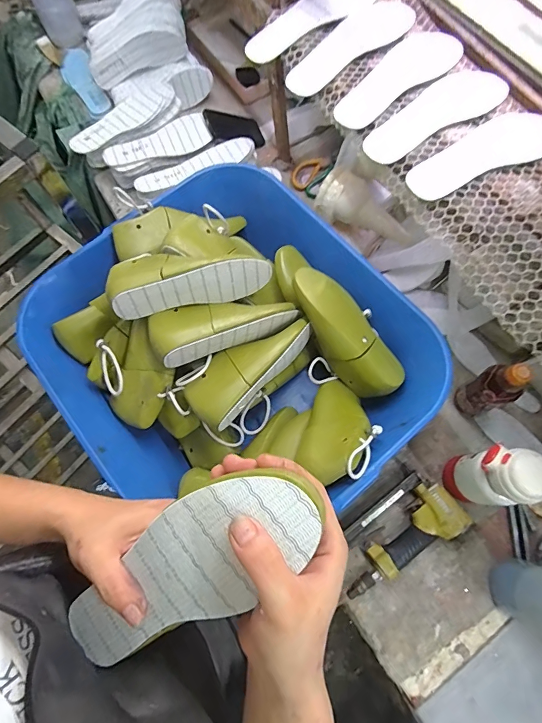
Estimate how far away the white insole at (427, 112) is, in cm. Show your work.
Endpoints: (362, 151), (500, 78)
Actual span ~ 21.7 cm
Span in pixels = sqrt((500 - 362)**2 + (151 - 78)**2) = 156 px
Focal length ~ 380 px
Depth = focal length * actual span / span in pixels = 380 * 21.7 / 156 = 52.9 cm
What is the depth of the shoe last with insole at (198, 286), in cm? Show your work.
Endpoints: (106, 294), (271, 263)
Actual span ~ 26.3 cm
Span in pixels = sqrt((271 - 106)**2 + (294 - 263)**2) = 168 px
Depth = focal length * actual span / span in pixels = 380 * 26.3 / 168 = 59.5 cm
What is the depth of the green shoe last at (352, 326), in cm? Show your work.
Endpoints: (296, 270), (387, 395)
Actual span ~ 25.8 cm
Span in pixels = sqrt((387 - 296)**2 + (395 - 270)**2) = 155 px
Depth = focal length * actual span / span in pixels = 380 * 25.8 / 155 = 63.3 cm
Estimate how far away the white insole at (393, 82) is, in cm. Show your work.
Endpoints: (334, 118), (454, 37)
Actual span ~ 21.0 cm
Span in pixels = sqrt((454 - 334)**2 + (118 - 37)**2) = 145 px
Depth = focal length * actual span / span in pixels = 380 * 21.0 / 145 = 55.0 cm
